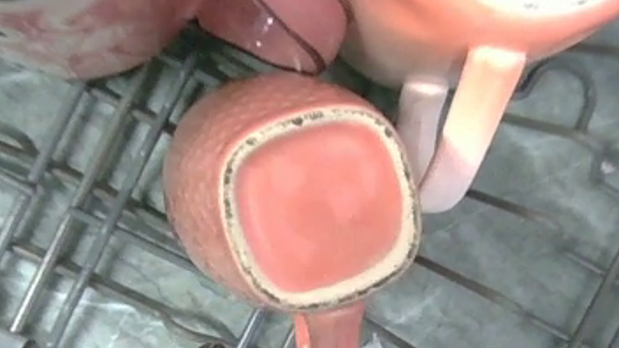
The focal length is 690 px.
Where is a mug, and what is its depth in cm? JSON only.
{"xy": [289, 188], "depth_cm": 14.6}
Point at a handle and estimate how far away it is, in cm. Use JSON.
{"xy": [327, 334], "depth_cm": 17.2}
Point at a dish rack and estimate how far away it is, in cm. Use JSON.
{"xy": [0, 280], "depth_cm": 22.8}
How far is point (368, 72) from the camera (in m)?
0.23
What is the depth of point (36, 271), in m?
0.23
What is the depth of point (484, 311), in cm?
26.6
